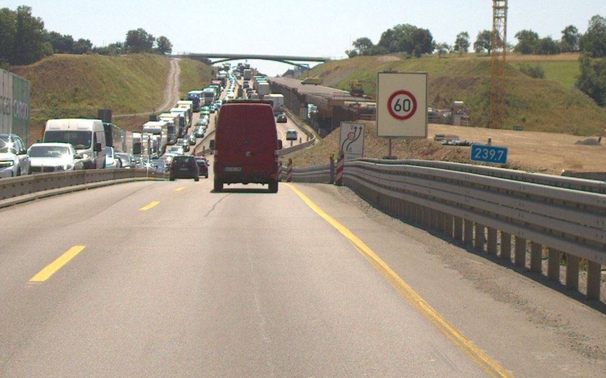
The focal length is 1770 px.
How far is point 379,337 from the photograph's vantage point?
1361 cm

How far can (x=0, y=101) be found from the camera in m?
58.4

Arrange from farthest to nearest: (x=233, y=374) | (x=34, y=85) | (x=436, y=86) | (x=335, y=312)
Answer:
(x=34, y=85) > (x=436, y=86) > (x=335, y=312) > (x=233, y=374)

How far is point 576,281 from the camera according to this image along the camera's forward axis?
63.4 feet

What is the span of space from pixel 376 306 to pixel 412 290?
63.3 inches

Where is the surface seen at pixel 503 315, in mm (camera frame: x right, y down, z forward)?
(1724, 1085, 15416)

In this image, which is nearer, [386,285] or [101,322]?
[101,322]

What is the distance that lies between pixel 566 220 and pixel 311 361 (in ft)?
23.6

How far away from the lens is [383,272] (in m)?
19.8

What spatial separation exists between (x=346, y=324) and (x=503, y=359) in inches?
91.9

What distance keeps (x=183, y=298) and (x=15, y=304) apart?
1625mm

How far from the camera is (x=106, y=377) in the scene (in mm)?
11076

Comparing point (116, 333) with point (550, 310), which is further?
point (550, 310)

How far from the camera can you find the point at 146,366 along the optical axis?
458 inches

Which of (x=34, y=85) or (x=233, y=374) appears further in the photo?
(x=34, y=85)

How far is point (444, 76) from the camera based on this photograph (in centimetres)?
4541

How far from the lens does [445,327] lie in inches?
568

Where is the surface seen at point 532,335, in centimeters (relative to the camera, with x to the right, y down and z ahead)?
(180, 114, 1405)

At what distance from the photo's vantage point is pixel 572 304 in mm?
16612

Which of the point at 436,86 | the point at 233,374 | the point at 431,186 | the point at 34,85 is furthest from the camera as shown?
the point at 34,85

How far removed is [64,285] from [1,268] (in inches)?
81.5

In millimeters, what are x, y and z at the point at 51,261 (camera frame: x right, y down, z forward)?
(-2856, 817, 20074)

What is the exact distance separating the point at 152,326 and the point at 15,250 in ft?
26.7
